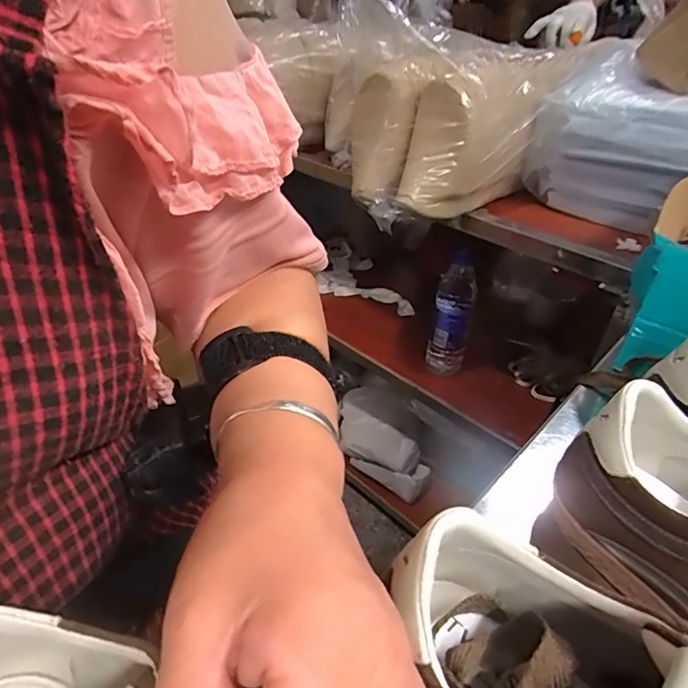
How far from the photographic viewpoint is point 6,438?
0.525 ft

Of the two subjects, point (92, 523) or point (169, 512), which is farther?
point (169, 512)

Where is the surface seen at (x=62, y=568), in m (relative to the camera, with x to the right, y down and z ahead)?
(-0.116, 0.092, 0.207)

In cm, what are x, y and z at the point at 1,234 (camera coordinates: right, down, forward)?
(-10.1, -3.2, 14.7)

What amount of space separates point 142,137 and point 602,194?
608 mm

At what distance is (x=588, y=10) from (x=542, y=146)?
0.66 metres

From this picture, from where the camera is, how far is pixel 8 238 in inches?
5.86

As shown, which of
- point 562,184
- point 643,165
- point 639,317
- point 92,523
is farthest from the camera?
point 562,184

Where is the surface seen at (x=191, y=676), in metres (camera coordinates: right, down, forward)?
(-0.039, 0.085, 0.128)

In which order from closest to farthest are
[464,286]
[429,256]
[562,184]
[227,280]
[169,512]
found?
1. [227,280]
2. [169,512]
3. [562,184]
4. [464,286]
5. [429,256]

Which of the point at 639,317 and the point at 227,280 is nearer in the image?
the point at 227,280

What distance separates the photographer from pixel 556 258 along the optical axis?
0.60m

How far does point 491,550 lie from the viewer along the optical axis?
0.20 metres

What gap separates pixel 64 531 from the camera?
8.14 inches

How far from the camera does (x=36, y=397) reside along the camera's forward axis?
0.16m

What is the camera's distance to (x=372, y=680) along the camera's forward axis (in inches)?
4.90

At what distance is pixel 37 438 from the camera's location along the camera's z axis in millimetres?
169

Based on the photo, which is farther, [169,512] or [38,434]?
[169,512]

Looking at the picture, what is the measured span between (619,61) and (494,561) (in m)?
0.72

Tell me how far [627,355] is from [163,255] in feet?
1.15

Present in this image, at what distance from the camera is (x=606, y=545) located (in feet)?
0.80

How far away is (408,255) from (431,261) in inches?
3.42

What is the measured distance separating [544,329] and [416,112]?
0.55m
